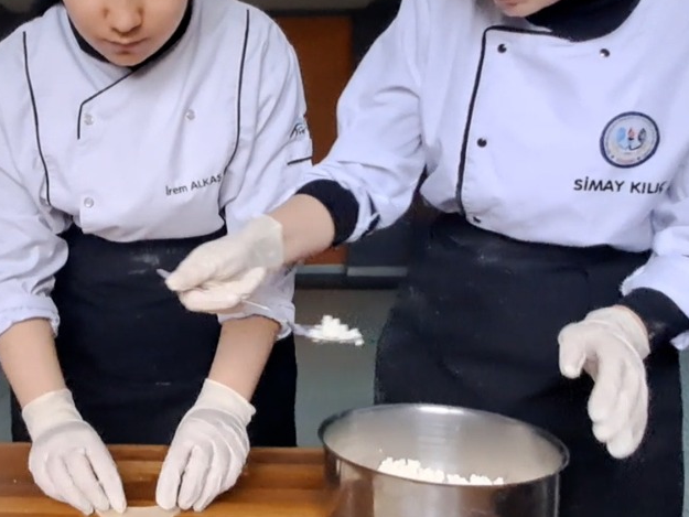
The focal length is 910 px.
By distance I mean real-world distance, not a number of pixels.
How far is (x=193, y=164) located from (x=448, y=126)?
11.5 inches

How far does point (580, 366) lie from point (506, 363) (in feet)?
0.70

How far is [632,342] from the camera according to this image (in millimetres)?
900

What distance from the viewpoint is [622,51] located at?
101 cm

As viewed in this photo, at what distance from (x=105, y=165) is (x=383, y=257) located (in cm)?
625

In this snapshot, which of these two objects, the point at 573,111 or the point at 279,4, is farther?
the point at 279,4

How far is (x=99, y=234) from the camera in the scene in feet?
3.58

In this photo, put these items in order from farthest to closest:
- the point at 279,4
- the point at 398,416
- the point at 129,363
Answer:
the point at 279,4 → the point at 129,363 → the point at 398,416

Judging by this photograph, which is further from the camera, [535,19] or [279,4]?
[279,4]

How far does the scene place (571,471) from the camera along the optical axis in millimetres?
1115

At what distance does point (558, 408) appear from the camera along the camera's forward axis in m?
1.10

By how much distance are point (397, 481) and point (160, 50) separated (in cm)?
55

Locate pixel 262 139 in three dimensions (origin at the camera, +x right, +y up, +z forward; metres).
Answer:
(-0.10, 0.14, 1.10)

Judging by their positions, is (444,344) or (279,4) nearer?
(444,344)

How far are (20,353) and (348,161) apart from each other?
0.44 meters

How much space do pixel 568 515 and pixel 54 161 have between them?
2.35ft

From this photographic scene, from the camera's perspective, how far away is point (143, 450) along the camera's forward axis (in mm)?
995

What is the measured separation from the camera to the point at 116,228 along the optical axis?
107 cm

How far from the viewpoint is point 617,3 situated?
3.30ft

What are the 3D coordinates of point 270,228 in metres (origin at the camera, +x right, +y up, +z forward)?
(-0.08, 0.03, 0.93)

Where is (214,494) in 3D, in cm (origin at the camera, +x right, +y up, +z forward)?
(-13, -23, 87)

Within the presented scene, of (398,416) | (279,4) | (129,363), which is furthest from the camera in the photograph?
(279,4)

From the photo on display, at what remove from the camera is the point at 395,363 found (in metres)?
1.18
